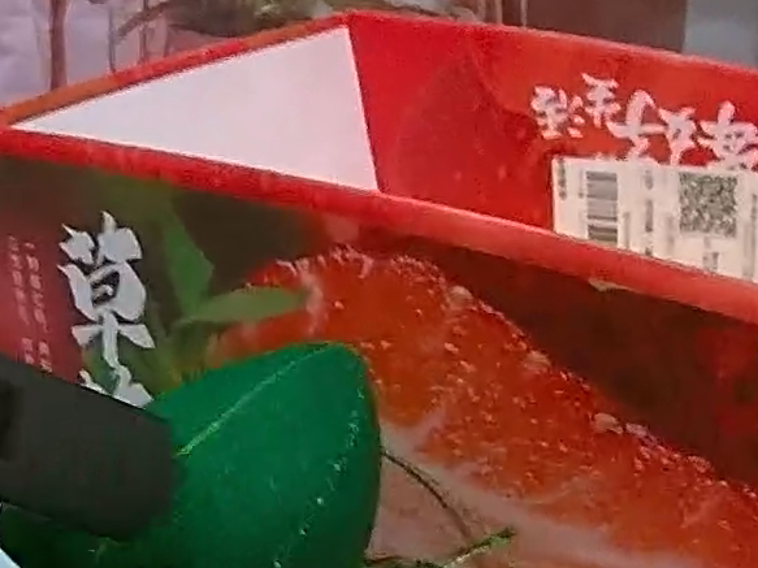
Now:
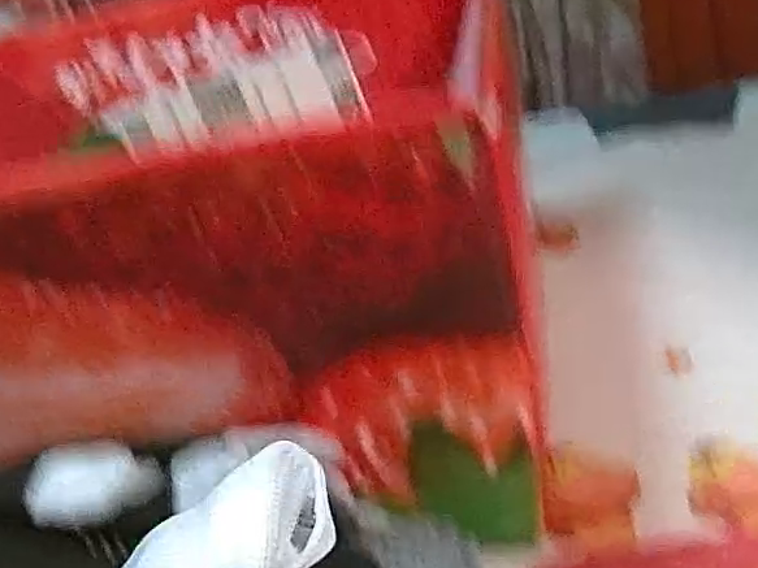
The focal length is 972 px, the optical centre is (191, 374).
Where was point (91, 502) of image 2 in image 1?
out of view
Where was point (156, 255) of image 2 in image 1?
out of view
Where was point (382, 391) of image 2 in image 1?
out of view
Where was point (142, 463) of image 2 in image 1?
out of view
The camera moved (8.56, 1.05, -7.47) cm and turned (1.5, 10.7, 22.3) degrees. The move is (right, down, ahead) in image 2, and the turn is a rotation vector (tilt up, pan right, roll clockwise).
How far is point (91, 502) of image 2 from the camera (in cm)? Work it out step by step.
In image 1: out of view, so can't triangulate
Depth ≈ 27.1 cm
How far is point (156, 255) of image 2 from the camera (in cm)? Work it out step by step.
In image 1: out of view, so can't triangulate
Depth ≈ 23.6 cm
